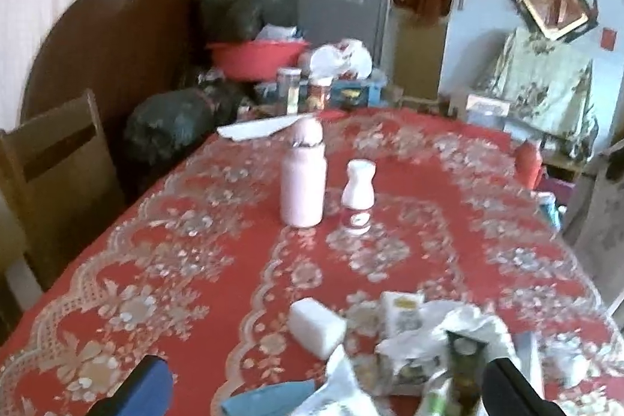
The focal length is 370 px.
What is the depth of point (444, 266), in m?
0.52
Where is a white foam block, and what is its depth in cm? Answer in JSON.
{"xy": [317, 328], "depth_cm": 35.6}
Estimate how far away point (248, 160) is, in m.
0.80
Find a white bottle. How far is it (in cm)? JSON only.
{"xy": [360, 194], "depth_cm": 54.2}
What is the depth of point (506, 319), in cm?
43.6
